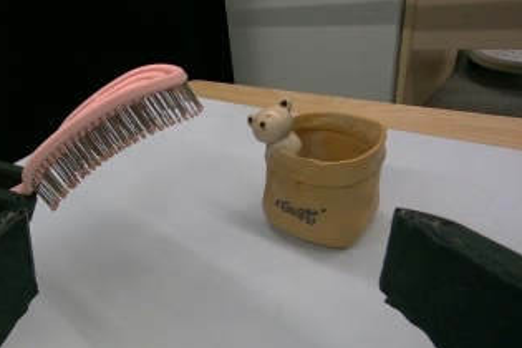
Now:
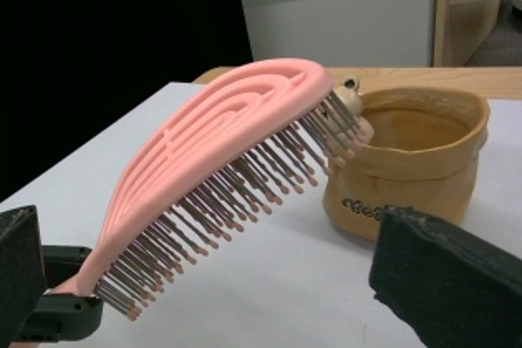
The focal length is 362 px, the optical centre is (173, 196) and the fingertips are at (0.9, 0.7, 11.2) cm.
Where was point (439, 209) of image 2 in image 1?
[348, 214]
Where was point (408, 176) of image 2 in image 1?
[322, 182]
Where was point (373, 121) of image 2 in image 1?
[305, 138]
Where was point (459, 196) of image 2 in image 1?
[363, 204]
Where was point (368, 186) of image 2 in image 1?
[294, 189]
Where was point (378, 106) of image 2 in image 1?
[312, 126]
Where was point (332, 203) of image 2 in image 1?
[268, 203]
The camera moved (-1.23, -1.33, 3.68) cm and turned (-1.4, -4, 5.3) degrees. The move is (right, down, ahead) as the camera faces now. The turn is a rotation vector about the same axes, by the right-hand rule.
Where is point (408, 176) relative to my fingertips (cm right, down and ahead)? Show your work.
Match in image 1: (322, 182)
Lens distortion: small
Without the rotation = (322, 182) rotated by (1.4, 4, -5.3) degrees = (350, 157)
Parallax in x = 350 - 408 = -58 px
Pixels from centre = 350 - 173 = 177 px
Depth = (focal length * move right - pixels from centre * move ahead) / parallax = (362 * (-1.23) - 177 * 3.68) / (-58) = (-445.26 - 651.36) / (-58) = -1096.62 / (-58) = 18.9 cm
Right of the camera ~ 12.4 cm
Down from the camera ~ -1.1 cm
Offset = (right, down, depth) - fingertips = (12.4, -1.1, 18.9) - (0.9, 0.7, 11.2) = (11.5, -1.8, 7.7) cm
Would closing now pinch that exact spot? no
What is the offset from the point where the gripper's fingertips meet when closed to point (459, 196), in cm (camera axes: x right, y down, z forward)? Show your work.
Match in image 1: (363, 204)
Lens distortion: small
Without the rotation = (363, 204) rotated by (1.4, 4, -5.3) degrees = (396, 176)
Parallax in x = 396 - 459 = -63 px
Pixels from centre = 396 - 173 = 223 px
Depth = (focal length * move right - pixels from centre * move ahead) / parallax = (362 * (-1.23) - 223 * 3.68) / (-63) = (-445.26 - 820.64) / (-63) = -1265.9 / (-63) = 20.1 cm
Right of the camera ~ 16.1 cm
Down from the camera ~ 0.0 cm
Offset = (right, down, depth) - fingertips = (16.1, 0.0, 20.1) - (0.9, 0.7, 11.2) = (15.2, -0.7, 8.9) cm
Would closing now pinch that exact spot? no
